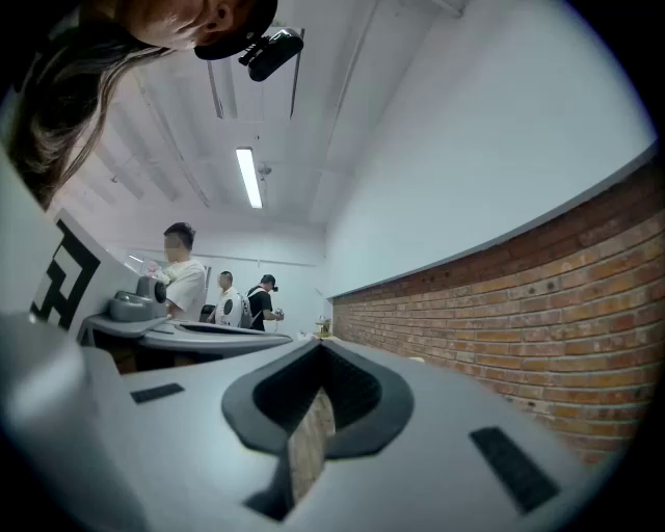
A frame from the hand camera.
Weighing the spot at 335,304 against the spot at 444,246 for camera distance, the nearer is the spot at 444,246.
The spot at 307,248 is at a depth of 3.48m.
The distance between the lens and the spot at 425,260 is 0.82m.
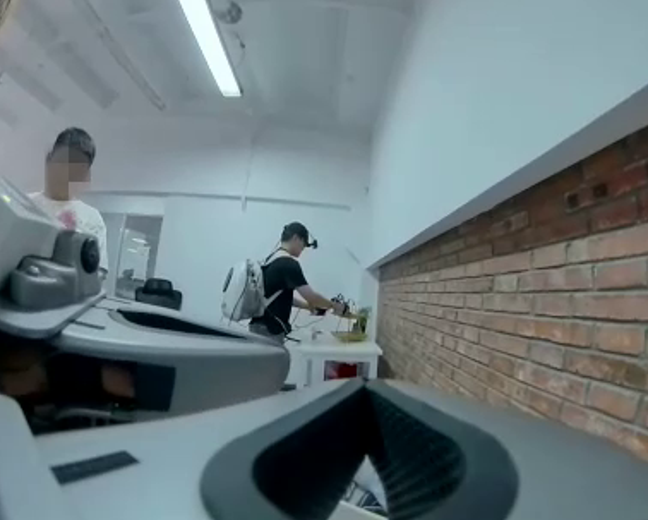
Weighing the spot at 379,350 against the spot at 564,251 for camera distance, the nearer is the spot at 564,251.
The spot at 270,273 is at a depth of 1.80m.
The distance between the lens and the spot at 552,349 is 0.43m.
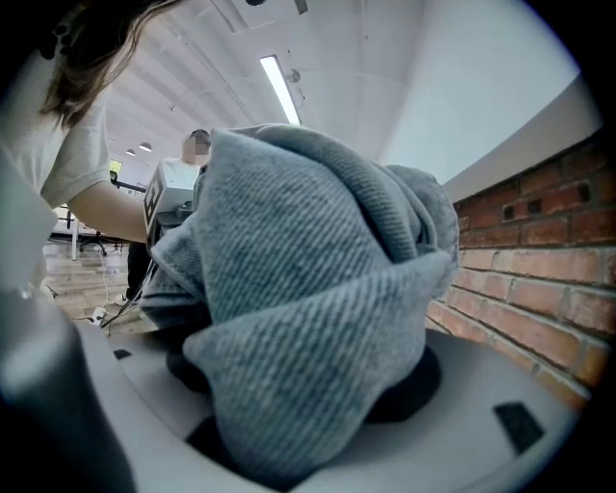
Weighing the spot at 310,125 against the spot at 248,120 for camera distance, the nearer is the spot at 310,125.
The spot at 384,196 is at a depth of 0.07m.
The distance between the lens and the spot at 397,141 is 1.02m.
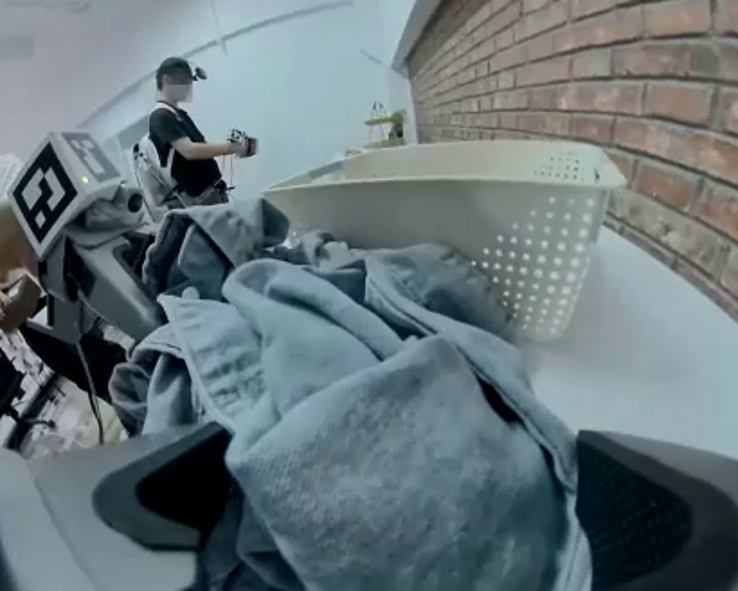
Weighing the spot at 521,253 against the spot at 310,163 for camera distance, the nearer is the spot at 521,253.
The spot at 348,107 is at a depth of 2.29m.
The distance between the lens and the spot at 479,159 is 0.35m.
